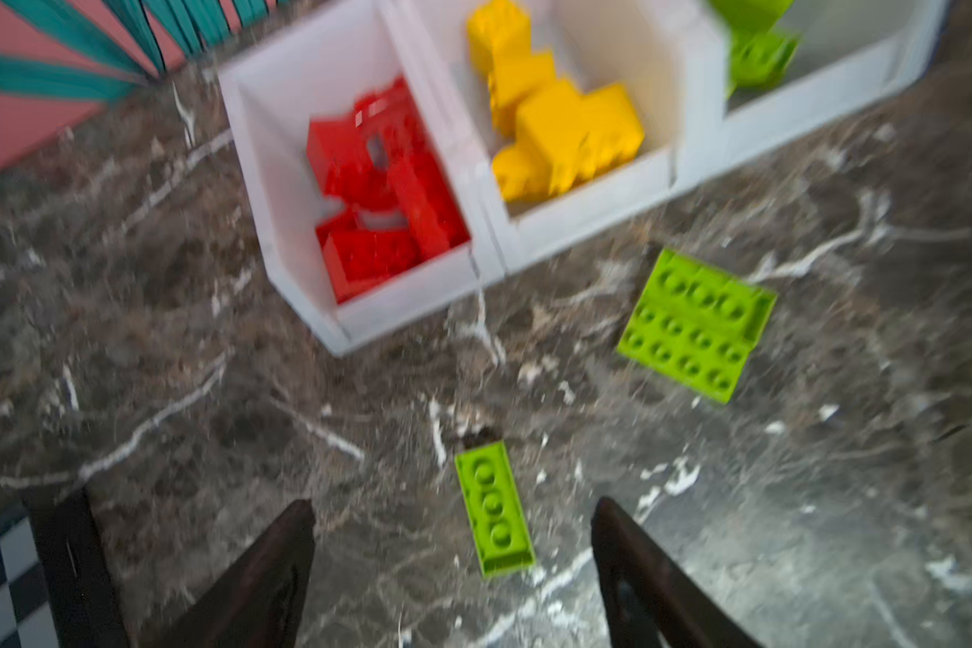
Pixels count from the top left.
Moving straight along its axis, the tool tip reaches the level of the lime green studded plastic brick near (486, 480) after 9.5 centimetres.
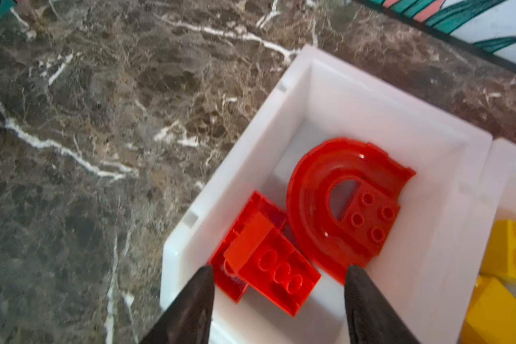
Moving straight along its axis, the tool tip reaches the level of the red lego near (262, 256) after 3.6 centimetres.
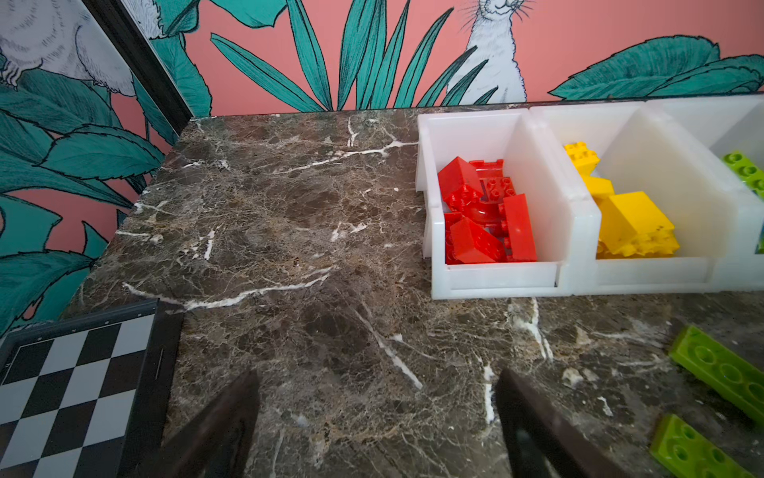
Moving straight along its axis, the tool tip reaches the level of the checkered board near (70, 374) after 8.2 centimetres.
